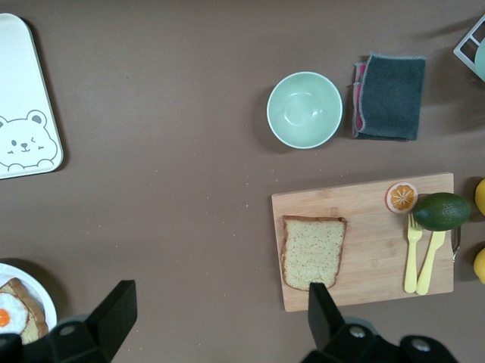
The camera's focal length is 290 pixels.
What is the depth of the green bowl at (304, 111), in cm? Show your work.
True span ≈ 12.0 cm
Edge pixels: (304, 72), (304, 148)
Span in pixels = 148 − 72 = 76 px
Distance from the camera = focal length × true span ÷ span in pixels = 290 × 12.0 ÷ 76 = 45.8 cm
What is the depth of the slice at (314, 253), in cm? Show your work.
True span ≈ 10.8 cm
Edge pixels: (282, 252), (341, 254)
Span in pixels = √((341 − 282)² + (254 − 252)²) = 59 px
Distance from the camera = focal length × true span ÷ span in pixels = 290 × 10.8 ÷ 59 = 53.1 cm
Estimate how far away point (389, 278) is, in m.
0.562
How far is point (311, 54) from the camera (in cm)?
49.9
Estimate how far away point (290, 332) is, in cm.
60.1
